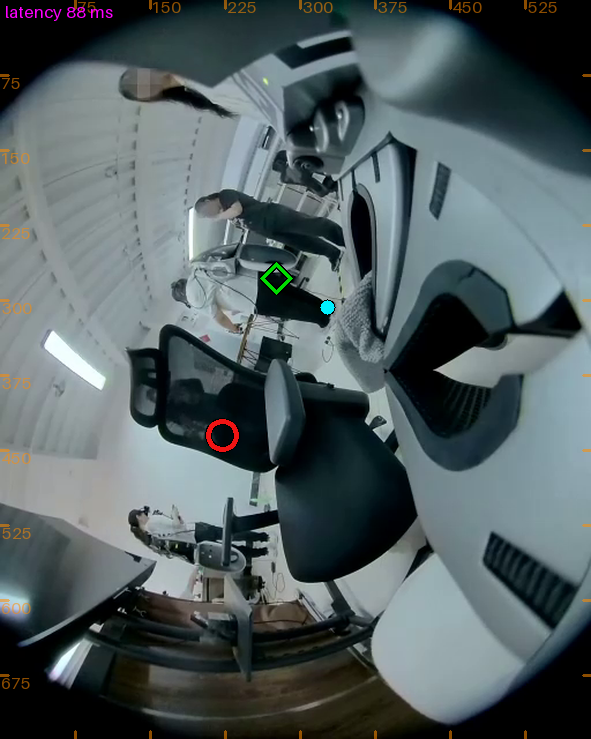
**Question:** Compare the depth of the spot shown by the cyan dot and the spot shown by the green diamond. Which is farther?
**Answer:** Farther: the spot shown by the cyan dot

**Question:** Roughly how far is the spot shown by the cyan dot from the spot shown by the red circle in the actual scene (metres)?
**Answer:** Roughly 1.649 m.

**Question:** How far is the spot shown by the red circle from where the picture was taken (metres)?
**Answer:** About 0.631 m.

